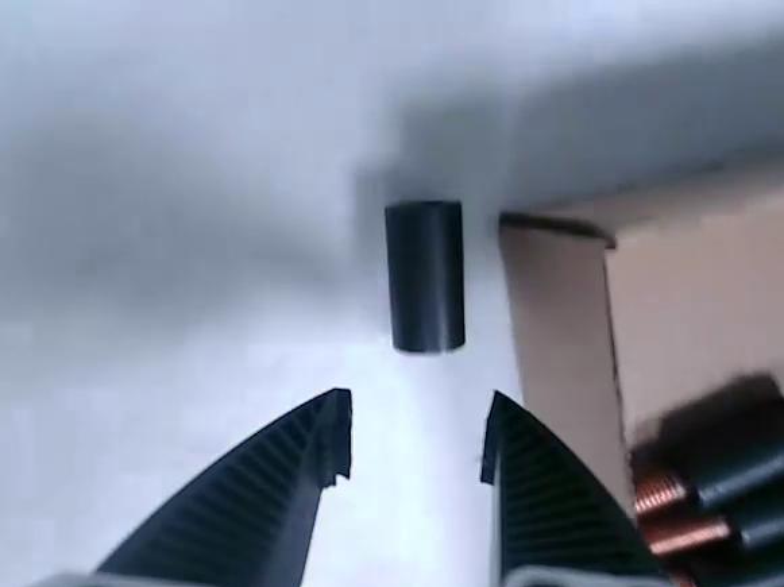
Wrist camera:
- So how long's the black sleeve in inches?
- 1.3 inches.
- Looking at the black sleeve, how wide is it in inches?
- 0.7 inches.
